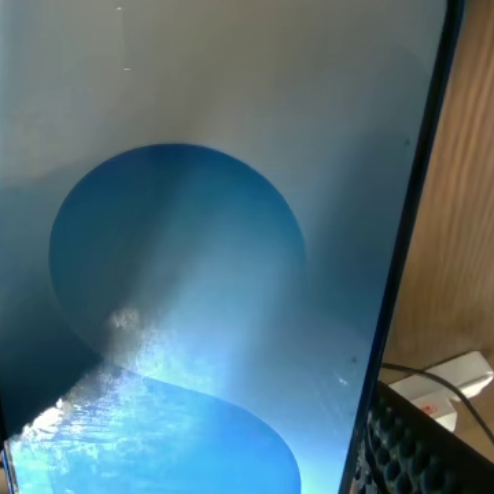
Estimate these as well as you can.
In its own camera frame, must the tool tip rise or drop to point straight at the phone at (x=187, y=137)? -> up
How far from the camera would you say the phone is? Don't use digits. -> seven centimetres
